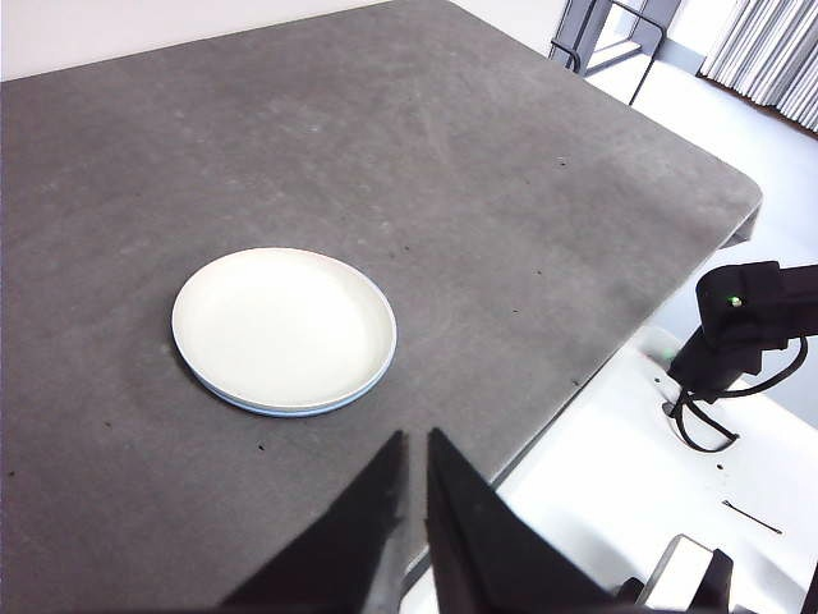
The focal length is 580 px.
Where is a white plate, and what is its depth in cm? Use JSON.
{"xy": [283, 329], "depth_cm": 57.3}
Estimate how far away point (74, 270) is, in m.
0.575
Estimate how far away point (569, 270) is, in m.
0.727
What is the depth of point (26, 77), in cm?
76.2
